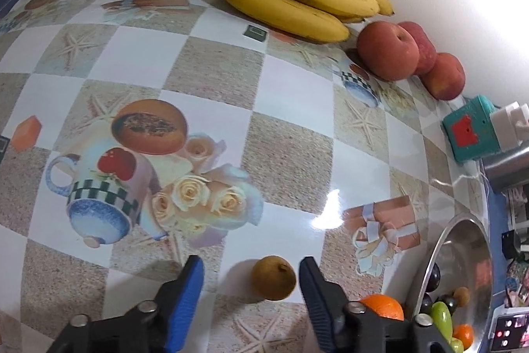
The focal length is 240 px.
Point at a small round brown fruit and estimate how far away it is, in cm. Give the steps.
Position in the image: (274, 279)
Endpoints: (258, 293), (288, 263)
Size in the image = sqrt((288 - 258)^2 + (293 - 263)^2) = 42 px
Real size ≈ 2.3 cm
Depth = focal length * real size / size in the image = 240 * 2.3 / 42 = 13.1 cm
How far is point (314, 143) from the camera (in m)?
0.17
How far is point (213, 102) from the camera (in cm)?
15.6
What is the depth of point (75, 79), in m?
0.13
